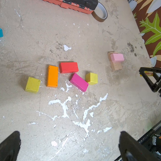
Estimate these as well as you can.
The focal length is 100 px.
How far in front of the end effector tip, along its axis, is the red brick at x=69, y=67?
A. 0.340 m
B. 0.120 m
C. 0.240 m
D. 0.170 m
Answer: C
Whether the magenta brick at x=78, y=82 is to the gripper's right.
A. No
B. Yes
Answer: B
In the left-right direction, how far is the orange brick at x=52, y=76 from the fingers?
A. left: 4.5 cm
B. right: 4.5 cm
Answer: A
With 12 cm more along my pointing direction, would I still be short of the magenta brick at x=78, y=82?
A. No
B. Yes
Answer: B
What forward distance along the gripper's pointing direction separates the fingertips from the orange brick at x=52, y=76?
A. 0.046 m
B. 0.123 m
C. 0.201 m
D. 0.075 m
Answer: C
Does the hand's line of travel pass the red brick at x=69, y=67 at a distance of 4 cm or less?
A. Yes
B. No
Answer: A
